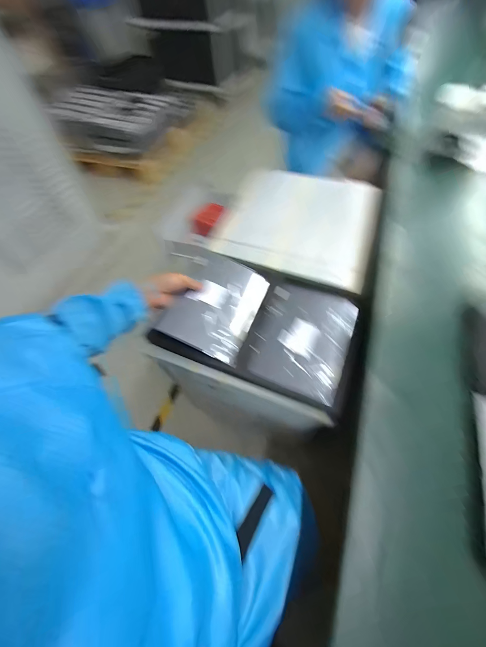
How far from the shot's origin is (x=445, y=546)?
30.0cm

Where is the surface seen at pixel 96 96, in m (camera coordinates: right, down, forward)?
(-0.898, -1.392, 1.574)

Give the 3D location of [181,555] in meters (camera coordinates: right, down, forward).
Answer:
(-0.072, 0.274, 0.303)

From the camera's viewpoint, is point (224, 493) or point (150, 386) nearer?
point (224, 493)

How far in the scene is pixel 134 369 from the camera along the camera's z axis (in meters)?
1.09

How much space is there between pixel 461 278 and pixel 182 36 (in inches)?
106.85

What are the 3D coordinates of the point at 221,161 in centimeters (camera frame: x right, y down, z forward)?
(-11.7, -90.1, 142.1)

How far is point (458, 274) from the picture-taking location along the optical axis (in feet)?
1.57

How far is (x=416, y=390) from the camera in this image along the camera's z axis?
1.307 feet

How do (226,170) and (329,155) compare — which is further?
(226,170)

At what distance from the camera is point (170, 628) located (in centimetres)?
24.7

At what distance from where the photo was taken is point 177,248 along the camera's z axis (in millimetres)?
916

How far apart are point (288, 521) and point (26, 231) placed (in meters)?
1.51

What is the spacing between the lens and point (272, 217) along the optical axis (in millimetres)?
972

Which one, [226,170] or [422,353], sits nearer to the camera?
[422,353]

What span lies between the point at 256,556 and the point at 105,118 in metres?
2.21

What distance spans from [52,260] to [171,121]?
51.54 inches

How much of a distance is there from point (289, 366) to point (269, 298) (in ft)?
0.57

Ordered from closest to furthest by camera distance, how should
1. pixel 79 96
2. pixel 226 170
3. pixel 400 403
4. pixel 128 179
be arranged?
pixel 400 403 → pixel 226 170 → pixel 79 96 → pixel 128 179

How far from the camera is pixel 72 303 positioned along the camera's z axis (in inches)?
17.29

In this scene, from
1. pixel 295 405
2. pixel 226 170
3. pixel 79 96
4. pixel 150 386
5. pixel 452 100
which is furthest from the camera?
pixel 79 96

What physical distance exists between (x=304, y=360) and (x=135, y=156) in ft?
6.38

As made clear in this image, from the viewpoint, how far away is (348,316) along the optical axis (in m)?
0.58
